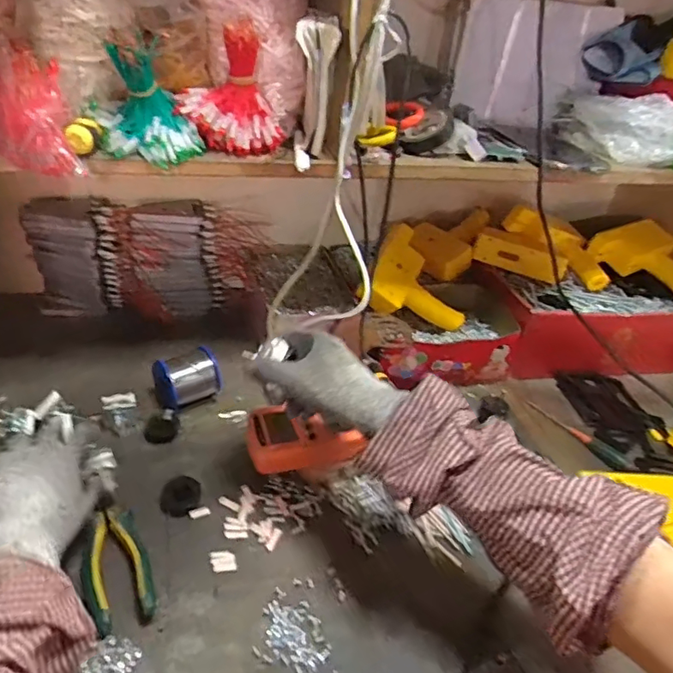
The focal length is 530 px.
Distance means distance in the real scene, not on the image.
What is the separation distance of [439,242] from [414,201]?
0.160m

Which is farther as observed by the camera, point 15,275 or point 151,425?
point 15,275

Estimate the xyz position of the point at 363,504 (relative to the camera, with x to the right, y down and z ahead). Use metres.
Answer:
(0.025, 0.172, 0.568)

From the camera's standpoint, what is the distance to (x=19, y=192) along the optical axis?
0.731m

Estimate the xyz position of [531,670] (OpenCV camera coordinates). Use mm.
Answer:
(152, 265, 465)

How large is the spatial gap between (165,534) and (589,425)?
0.533 m

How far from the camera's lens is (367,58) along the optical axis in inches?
18.63

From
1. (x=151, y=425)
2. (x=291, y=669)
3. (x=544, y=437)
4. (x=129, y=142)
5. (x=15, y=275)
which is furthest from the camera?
(x=15, y=275)

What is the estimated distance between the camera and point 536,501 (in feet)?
1.209

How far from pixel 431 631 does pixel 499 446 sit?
7.68 inches

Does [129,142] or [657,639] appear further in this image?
[129,142]

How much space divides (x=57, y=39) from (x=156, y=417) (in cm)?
41.2

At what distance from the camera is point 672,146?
24.68 inches

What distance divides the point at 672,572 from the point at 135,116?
21.63 inches

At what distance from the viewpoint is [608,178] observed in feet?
2.129

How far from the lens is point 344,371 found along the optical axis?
0.446 metres

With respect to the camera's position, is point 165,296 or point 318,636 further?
point 165,296

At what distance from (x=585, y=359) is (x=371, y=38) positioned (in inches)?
20.01

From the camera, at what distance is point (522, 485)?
1.241 ft

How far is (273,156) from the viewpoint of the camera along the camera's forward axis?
55.0 cm

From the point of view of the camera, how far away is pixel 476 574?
524 millimetres

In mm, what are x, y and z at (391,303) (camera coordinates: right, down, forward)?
(73, -47, 735)

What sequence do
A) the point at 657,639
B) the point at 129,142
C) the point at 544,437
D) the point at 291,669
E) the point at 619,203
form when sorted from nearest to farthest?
the point at 657,639 → the point at 291,669 → the point at 129,142 → the point at 544,437 → the point at 619,203
